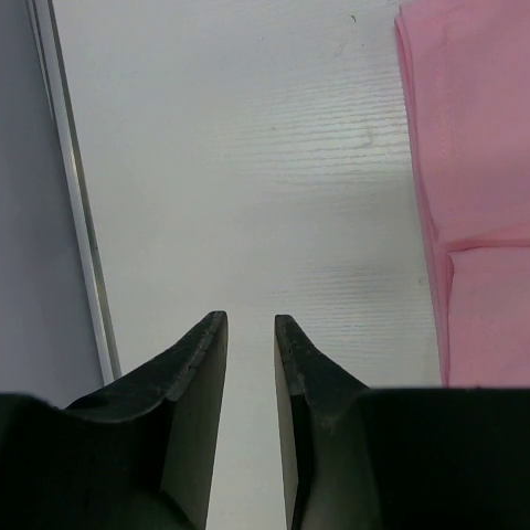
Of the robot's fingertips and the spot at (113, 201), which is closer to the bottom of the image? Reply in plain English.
The robot's fingertips are closer to the bottom edge than the spot at (113, 201).
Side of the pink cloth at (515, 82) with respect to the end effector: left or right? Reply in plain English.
Hmm, right.
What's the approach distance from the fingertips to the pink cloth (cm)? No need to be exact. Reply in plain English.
It's 14 centimeters.
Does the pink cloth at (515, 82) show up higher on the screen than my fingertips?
Yes.
